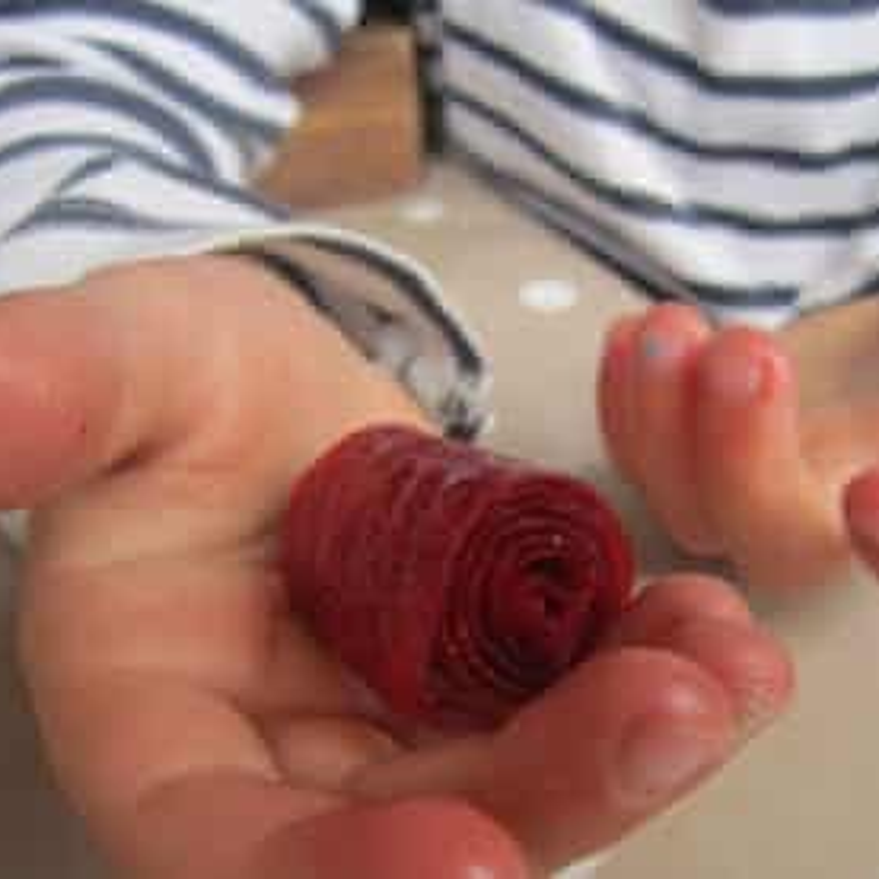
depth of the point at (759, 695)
Close to 19.1 cm.
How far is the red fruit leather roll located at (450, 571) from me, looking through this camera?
It's roughly 21.0 cm from the lens.
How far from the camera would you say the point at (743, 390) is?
Looks like 23.9 cm.
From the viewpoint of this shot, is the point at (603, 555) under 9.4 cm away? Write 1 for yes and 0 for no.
0
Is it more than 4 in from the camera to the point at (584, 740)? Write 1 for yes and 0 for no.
1
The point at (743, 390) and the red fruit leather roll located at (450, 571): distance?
Roughly 4.6 cm in a straight line.
